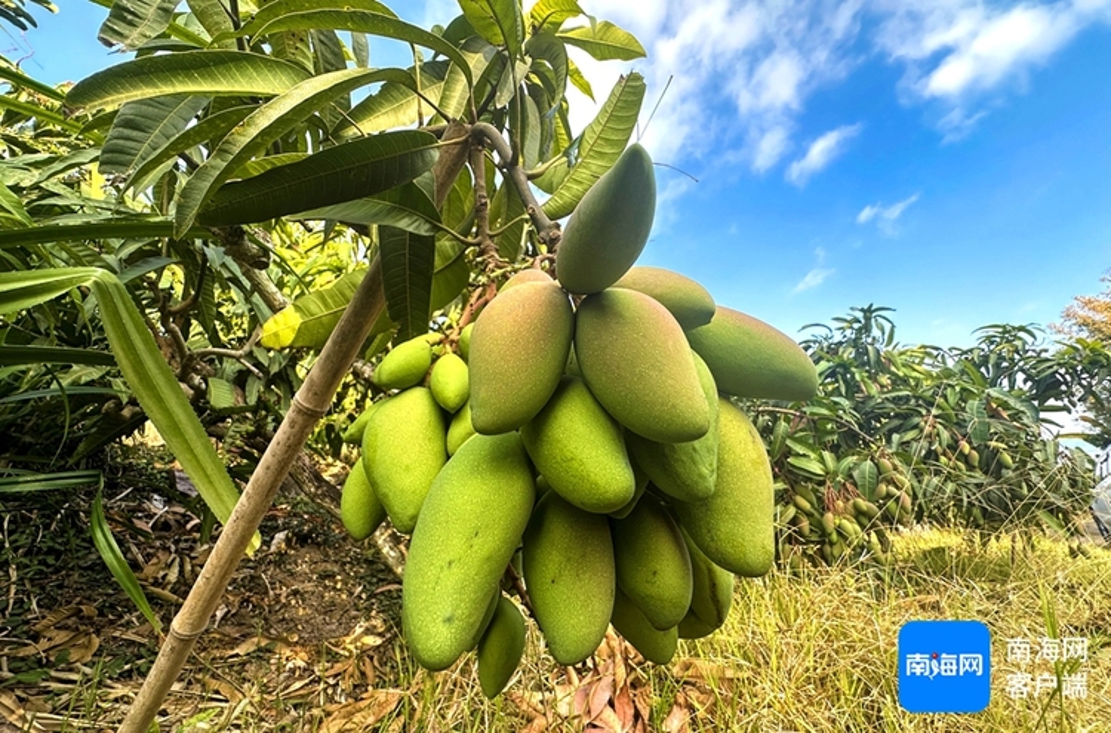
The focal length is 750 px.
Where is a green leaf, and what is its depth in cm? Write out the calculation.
Position in the image: (187, 77)
Edge pixels: (71, 89), (302, 68)
Span in pixels = √((302 − 71)² + (89 − 68)²) = 232 px
Actual span ≈ 16.1 cm
Distance = focal length × actual span ÷ span in pixels = 750 × 16.1 ÷ 232 = 52.0 cm
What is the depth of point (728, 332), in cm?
46.2
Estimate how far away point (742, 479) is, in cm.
42.3
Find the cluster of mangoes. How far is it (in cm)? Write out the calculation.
Position in the image: (579, 452)
Edge pixels: (437, 665), (691, 283)
Span in pixels = √((691 − 437)² + (665 − 283)²) = 459 px
Actual span ≈ 25.1 cm
Distance = focal length × actual span ÷ span in pixels = 750 × 25.1 ÷ 459 = 41.0 cm
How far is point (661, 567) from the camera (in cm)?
41.4
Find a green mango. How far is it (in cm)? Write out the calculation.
Position in the image: (464, 545)
Edge pixels: (419, 664), (511, 433)
Span in pixels = √((511 − 419)² + (664 − 433)²) = 249 px
Actual span ≈ 13.2 cm
Distance = focal length × actual span ÷ span in pixels = 750 × 13.2 ÷ 249 = 39.8 cm
